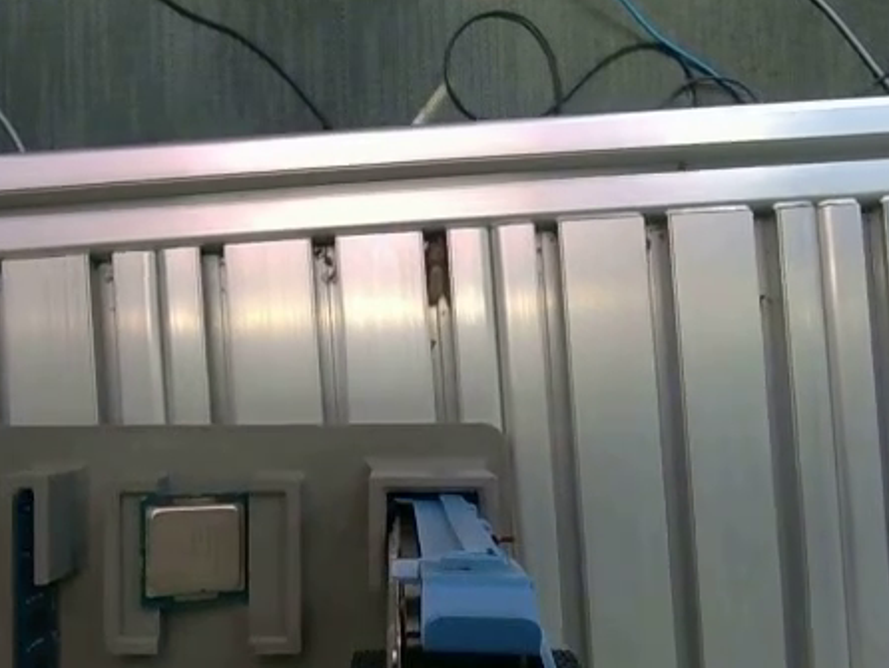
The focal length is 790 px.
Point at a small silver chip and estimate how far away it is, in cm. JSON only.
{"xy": [196, 551], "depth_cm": 26.3}
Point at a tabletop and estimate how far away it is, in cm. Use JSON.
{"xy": [732, 495], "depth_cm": 28.4}
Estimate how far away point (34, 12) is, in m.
1.13
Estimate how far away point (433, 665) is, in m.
0.13
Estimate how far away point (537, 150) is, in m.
0.28
